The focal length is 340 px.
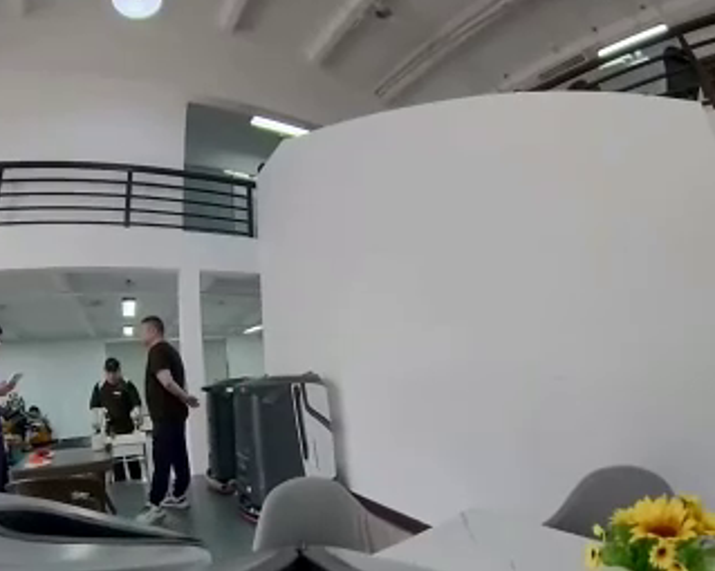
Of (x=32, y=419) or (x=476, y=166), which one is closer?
(x=476, y=166)

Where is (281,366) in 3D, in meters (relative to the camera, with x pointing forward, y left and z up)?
(3.614, 0.835, -0.871)

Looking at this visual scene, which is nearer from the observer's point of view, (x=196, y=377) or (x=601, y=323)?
(x=601, y=323)

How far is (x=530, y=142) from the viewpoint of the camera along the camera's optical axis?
5.531 feet

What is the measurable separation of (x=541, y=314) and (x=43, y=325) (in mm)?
7607

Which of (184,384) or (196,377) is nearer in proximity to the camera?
(184,384)

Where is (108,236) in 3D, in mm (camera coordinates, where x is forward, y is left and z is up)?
(3395, 2793, 735)

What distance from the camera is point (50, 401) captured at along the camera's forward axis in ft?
15.973

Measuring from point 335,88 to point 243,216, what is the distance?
3281 mm

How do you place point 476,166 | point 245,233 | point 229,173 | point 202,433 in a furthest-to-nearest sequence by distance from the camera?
point 229,173 → point 245,233 → point 202,433 → point 476,166

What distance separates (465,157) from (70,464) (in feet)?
9.365

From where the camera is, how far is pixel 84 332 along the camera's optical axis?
552.3cm

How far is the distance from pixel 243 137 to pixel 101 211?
283.4 centimetres

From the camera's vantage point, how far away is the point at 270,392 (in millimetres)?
2269

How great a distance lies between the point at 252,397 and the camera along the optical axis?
222.9 cm

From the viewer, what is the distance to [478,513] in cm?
67.8

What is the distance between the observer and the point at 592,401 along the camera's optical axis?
50.68 inches

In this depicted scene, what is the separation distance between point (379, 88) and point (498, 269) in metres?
6.184

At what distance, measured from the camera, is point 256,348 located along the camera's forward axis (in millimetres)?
5826

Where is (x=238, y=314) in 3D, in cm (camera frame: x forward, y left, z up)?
(574.5, 206.6, -45.1)

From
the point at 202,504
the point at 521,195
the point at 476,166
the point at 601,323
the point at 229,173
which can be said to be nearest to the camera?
the point at 601,323

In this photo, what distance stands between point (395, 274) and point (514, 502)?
1568 mm

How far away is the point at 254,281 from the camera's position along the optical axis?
184.23 inches
